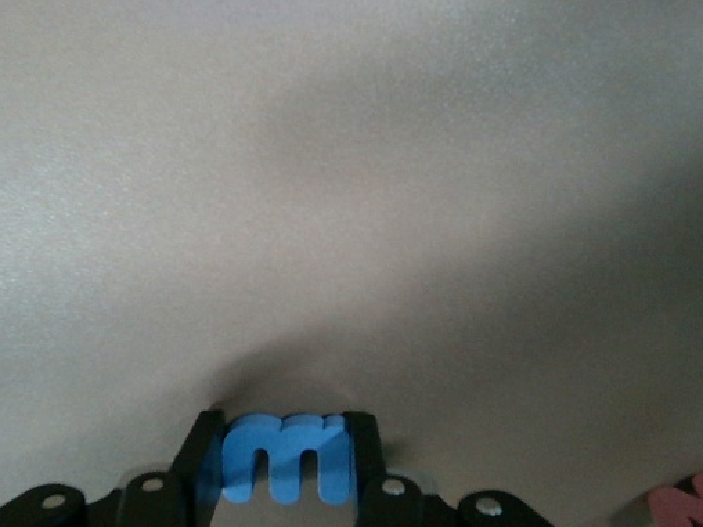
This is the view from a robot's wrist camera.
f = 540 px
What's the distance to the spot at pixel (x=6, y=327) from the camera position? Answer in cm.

Approximately 14.4 centimeters.

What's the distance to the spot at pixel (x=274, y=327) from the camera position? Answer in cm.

Approximately 15.0 centimeters.

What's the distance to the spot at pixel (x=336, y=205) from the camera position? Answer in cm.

Approximately 14.6 centimeters.

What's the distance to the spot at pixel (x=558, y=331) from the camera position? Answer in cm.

Approximately 15.7 centimeters.

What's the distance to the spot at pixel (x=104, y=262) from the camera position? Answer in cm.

Approximately 14.3 centimeters.

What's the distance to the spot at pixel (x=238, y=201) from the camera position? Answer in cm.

Approximately 14.3 centimeters.

